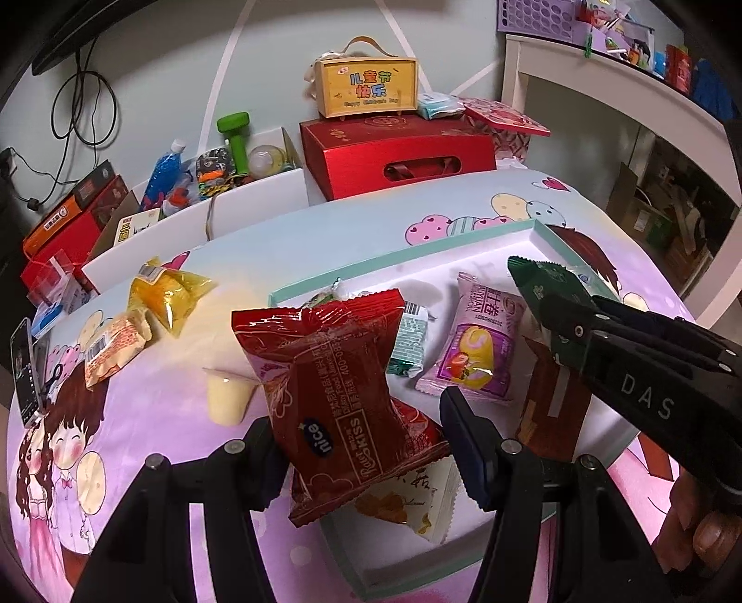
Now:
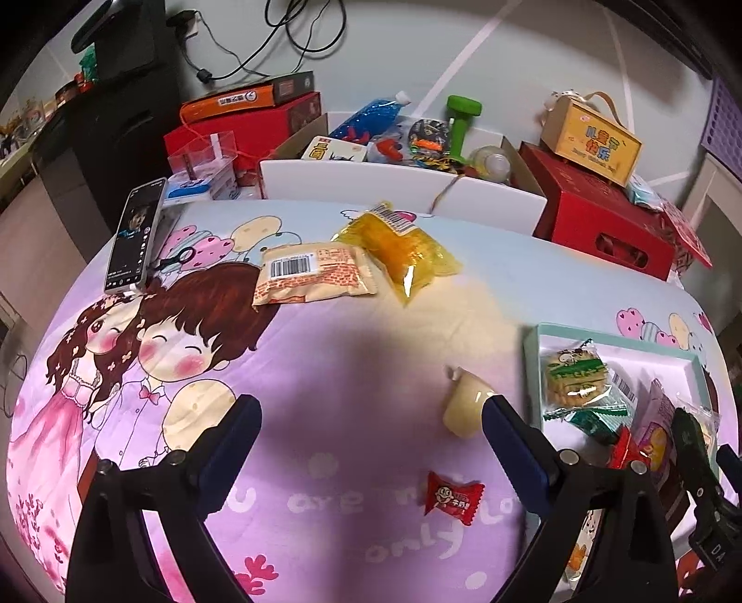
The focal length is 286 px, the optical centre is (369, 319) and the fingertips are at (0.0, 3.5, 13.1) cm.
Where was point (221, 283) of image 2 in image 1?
[78, 381]
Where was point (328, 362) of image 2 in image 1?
[140, 405]
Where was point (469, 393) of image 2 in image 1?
[215, 386]
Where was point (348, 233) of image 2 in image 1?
[132, 300]
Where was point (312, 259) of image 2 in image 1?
[106, 336]
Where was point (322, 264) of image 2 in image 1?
[111, 336]
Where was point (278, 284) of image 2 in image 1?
[94, 365]
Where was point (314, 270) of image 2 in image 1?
[108, 343]
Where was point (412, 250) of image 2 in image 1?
[163, 291]
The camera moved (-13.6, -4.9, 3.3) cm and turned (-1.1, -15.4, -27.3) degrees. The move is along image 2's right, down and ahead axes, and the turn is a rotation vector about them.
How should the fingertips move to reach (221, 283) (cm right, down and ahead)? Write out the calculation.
In image 1: (78, 381)
Lens distortion: too large to triangulate
Depth by eye ≈ 25.2 cm
Right of the camera ≈ -14.5 cm
Down from the camera ≈ -3.5 cm
From the fingertips = (right, down, depth) − fingertips = (-14.5, -3.5, 25.2) − (0.0, 3.5, 13.1) = (-14.5, -7.0, 12.1) cm
Between the fingers? no
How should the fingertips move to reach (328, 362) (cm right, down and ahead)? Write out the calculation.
In image 1: (140, 405)
Lens distortion: too large to triangulate
Depth by eye ≈ 21.0 cm
Right of the camera = (x − centre x) × depth / focal length = (328 − 369) × 21.0 / 286 = -3.0 cm
Down from the camera = (y − centre y) × depth / focal length = (362 − 319) × 21.0 / 286 = 3.2 cm
From the fingertips = (right, down, depth) − fingertips = (-3.0, 3.2, 21.0) − (0.0, 3.5, 13.1) = (-3.0, -0.3, 7.9) cm
Between the fingers? no
